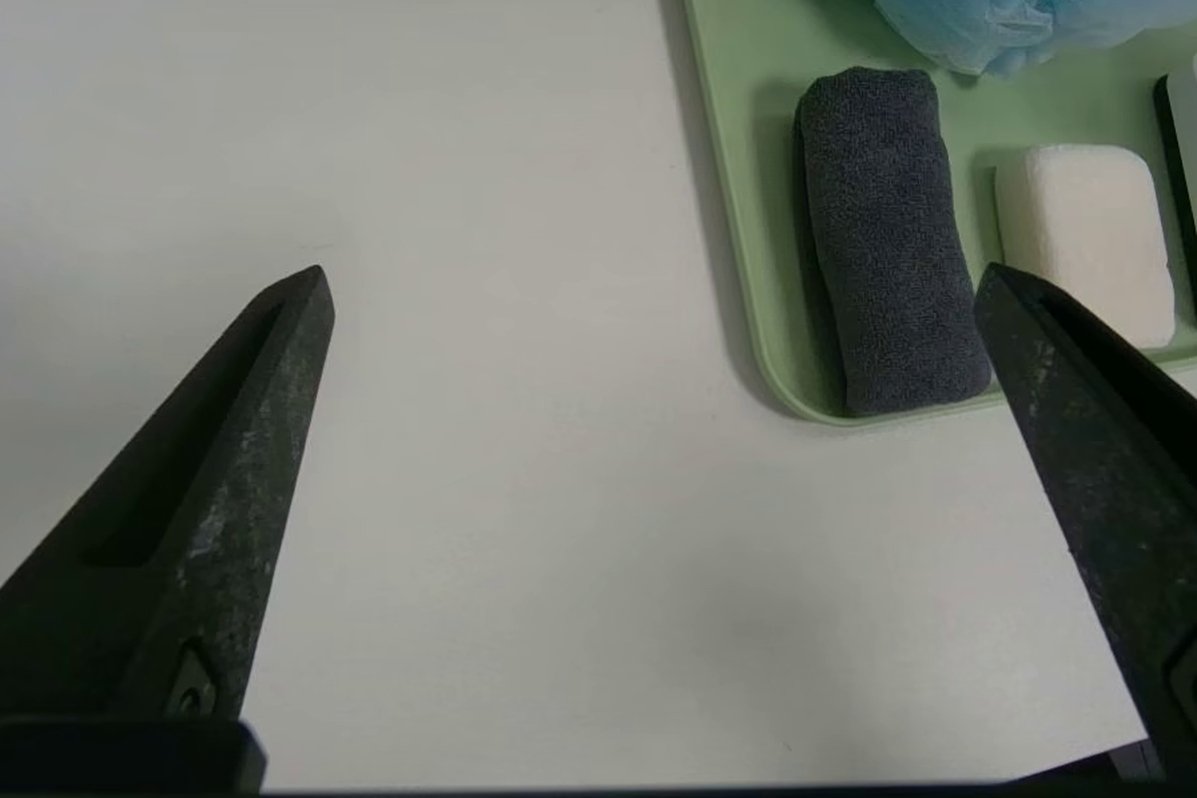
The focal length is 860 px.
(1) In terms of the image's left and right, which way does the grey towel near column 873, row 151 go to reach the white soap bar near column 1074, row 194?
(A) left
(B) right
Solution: (B) right
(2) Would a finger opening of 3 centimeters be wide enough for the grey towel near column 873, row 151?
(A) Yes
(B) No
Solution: (B) No
